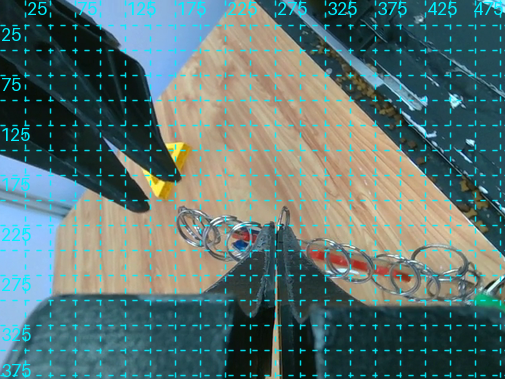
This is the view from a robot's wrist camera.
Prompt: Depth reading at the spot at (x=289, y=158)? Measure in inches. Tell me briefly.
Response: Roughly 15.8 inches.

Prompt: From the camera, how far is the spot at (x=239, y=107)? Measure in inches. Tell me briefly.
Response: The spot at (x=239, y=107) sits about 20.1 inches away.

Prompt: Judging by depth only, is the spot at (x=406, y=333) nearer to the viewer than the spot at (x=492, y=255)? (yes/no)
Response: yes

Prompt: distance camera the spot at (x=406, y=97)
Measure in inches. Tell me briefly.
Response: It's roughly 12.6 inches from the lens.

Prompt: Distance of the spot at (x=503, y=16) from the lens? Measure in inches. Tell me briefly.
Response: It's 10.8 inches away.

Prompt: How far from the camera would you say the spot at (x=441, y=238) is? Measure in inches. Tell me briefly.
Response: It's 10.0 inches away.

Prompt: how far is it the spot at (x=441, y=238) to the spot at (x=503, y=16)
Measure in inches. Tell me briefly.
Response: 7.9 inches or so.

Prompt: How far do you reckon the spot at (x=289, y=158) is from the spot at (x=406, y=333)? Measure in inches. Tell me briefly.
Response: Approximately 14.7 inches.

